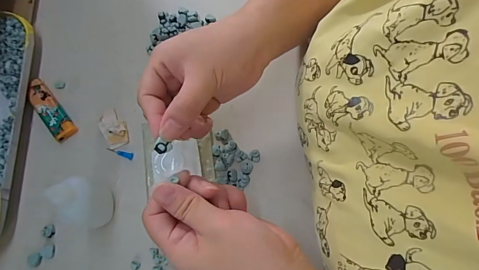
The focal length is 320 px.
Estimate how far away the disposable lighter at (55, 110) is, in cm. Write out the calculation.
Edges: (30, 82), (70, 137)
Physical size: about 7.2 cm
Size in pixels = sqrt((70 - 30)^2 + (137 - 82)^2) = 68 px
Distance from the camera = focal length * physical size / size in pixels = 320 * 7.2 / 68 = 33.9 cm
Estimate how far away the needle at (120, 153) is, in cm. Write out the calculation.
Edges: (106, 149), (133, 154)
Physical size: about 2.8 cm
Size in pixels = sqrt((133 - 106)^2 + (154 - 149)^2) = 27 px
Distance from the camera = focal length * physical size / size in pixels = 320 * 2.8 / 27 = 33.2 cm
